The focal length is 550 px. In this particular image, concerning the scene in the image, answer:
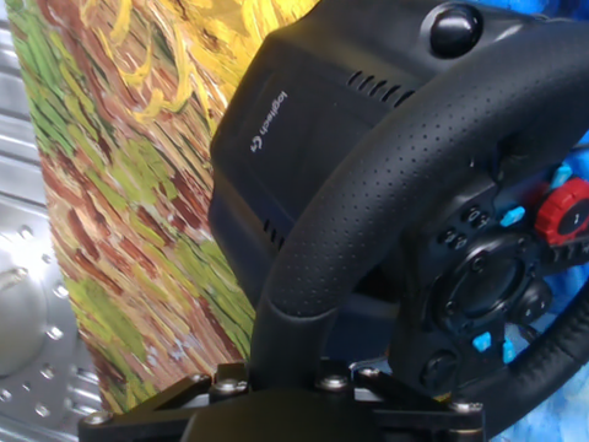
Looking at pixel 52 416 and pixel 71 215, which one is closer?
pixel 71 215

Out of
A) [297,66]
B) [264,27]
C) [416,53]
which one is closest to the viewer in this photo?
[416,53]

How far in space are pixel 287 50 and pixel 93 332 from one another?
0.334 m

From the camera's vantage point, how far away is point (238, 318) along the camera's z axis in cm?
50.7

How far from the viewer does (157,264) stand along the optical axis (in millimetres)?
510

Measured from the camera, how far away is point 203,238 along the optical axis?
49.7 cm

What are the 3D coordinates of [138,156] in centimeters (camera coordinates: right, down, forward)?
(-14.0, -5.8, 49.4)

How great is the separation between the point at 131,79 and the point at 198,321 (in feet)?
0.738

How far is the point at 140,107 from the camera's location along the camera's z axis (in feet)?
1.592

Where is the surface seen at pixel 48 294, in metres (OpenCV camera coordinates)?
(-0.229, 0.068, 0.518)

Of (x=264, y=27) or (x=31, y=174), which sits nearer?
(x=264, y=27)

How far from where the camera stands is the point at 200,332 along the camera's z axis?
517 mm

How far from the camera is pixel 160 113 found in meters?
0.482

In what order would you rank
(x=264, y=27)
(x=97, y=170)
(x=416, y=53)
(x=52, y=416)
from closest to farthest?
(x=416, y=53) < (x=264, y=27) < (x=97, y=170) < (x=52, y=416)

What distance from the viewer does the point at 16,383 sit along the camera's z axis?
21.74 inches

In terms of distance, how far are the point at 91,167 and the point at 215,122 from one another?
127 mm

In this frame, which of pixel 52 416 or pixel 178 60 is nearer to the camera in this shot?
pixel 178 60

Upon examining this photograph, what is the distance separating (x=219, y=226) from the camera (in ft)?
1.351

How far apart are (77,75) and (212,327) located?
0.842 ft

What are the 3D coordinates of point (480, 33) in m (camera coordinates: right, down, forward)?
(0.101, -0.102, 0.303)

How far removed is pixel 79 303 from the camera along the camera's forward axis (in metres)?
0.523

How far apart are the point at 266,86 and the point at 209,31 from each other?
0.122 metres

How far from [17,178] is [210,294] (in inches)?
8.09
